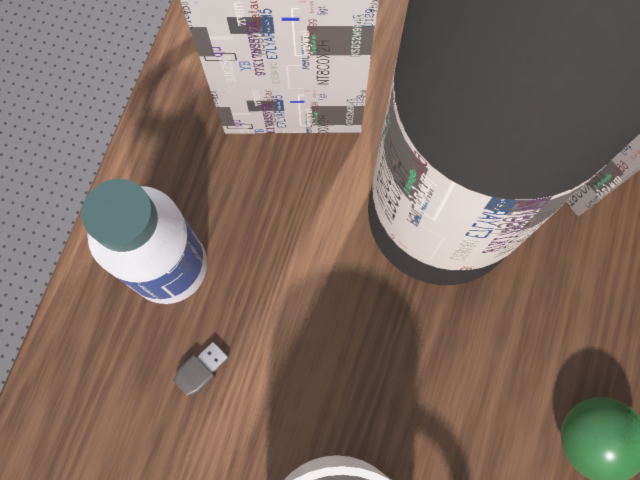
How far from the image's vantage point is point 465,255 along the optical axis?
32.7cm

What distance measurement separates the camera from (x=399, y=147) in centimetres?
27.0

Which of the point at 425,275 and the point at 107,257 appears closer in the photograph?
the point at 107,257

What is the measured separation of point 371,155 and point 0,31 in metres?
1.178

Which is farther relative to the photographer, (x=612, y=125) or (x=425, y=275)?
(x=425, y=275)

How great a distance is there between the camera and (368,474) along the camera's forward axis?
0.270 metres

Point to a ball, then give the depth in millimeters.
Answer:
(602, 439), 336 millimeters

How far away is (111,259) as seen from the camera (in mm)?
317

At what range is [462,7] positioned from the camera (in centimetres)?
17.3

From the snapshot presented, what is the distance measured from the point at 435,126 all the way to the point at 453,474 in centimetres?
22.0

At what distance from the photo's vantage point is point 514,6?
0.535ft

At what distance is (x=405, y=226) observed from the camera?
0.327 m

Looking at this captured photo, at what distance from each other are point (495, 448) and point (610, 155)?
0.677ft

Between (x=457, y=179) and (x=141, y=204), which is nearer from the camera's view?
(x=457, y=179)

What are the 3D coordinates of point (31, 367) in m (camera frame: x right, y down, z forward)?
(-0.160, 0.071, 0.386)

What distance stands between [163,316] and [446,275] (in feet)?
0.523

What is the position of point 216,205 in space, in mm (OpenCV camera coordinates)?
(-61, -20, 410)

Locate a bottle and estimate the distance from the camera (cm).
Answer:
(143,240), 30.6 cm

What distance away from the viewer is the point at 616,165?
0.343 metres
